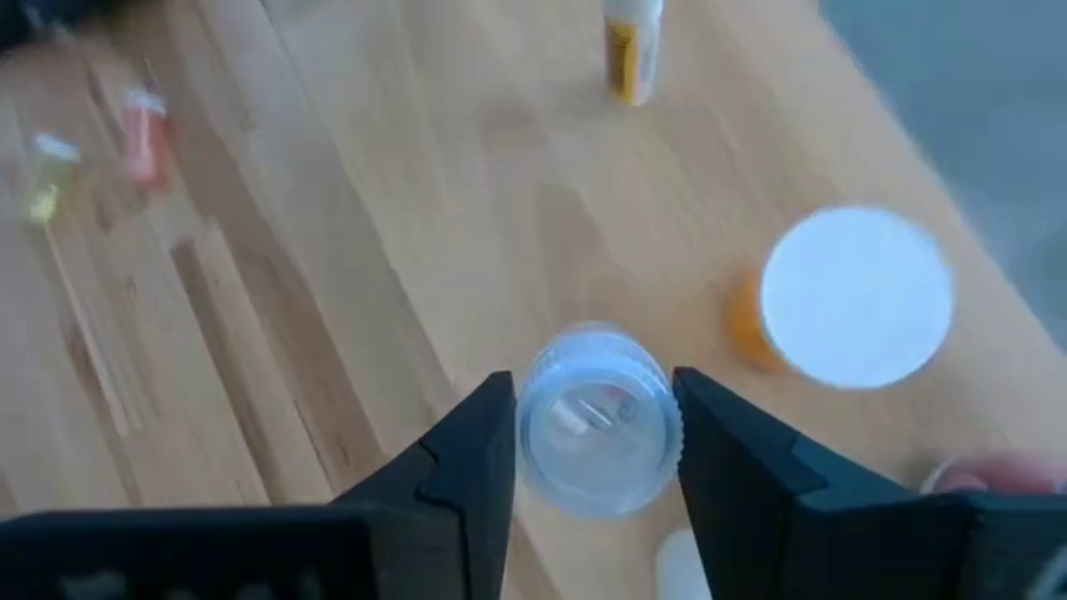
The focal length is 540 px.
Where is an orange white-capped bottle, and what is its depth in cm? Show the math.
Position in the image: (842, 309)
Edge pixels: (758, 270), (950, 324)
Size in the image = sqrt((950 - 758)^2 + (324 - 270)^2) = 199 px
Physical size ≈ 4.7 cm
Distance from the camera = focal length * physical size / size in the image = 540 * 4.7 / 199 = 12.8 cm
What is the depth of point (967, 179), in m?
1.041
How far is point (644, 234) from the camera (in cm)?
20.5
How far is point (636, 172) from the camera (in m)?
0.208
